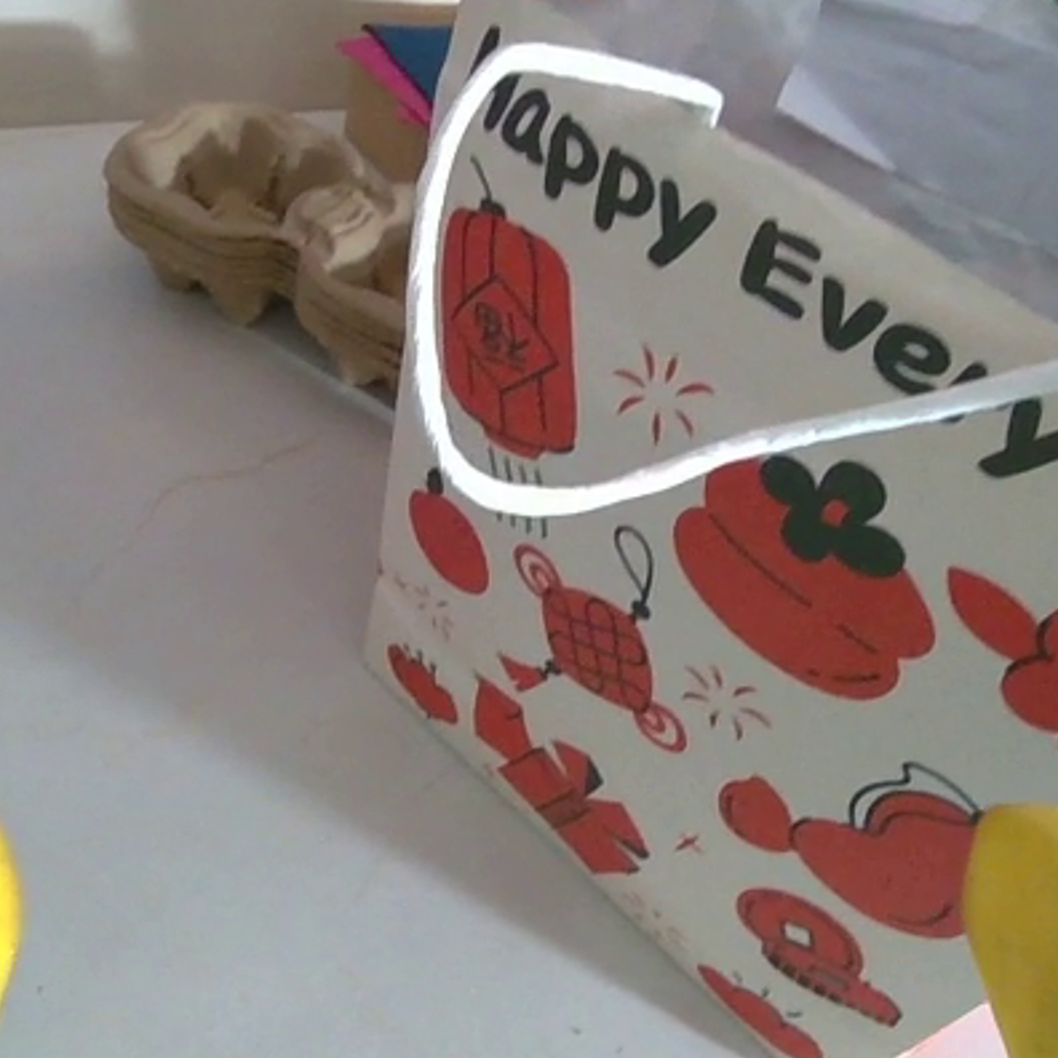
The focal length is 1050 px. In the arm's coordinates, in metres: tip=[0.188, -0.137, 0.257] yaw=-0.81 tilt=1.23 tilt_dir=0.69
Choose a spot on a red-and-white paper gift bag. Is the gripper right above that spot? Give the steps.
Red-and-white paper gift bag: pixel (818, 637)
Spot straight below the gripper: below the image
Gap right in the image ~ 0.085 m
Gap up in the image ~ 0.088 m
Image right, in the arm's axes = (cos(yaw), sin(yaw)) = (cos(-0.81), sin(-0.81)) = (0.689, -0.724)
Image up, in the arm's axes = (-sin(yaw), cos(yaw)) = (0.724, 0.689)
Move = gap right * image right + gap up * image up = 0.085 * (0.689, -0.724) + 0.088 * (0.724, 0.689) = (0.122, -0.001) m
Target = tip + move = (0.188, -0.137) + (0.122, -0.001) = (0.310, -0.138) m
Distance to move = sqrt(0.122**2 + (-0.001)**2) = 0.122 m
Lined up (within 0.02 m)? 0.122 >= 0.02, so no
